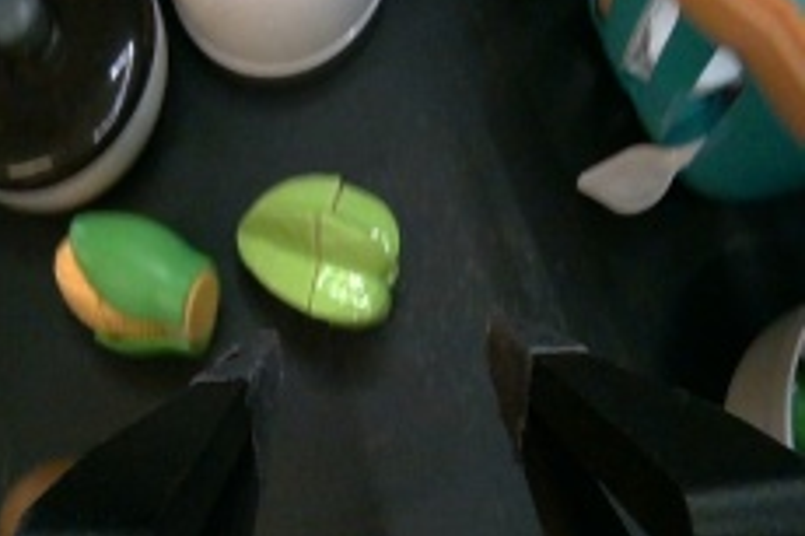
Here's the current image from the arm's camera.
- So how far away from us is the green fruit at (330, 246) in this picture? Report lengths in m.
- 0.236 meters
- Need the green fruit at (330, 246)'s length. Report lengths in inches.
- 2.8 inches
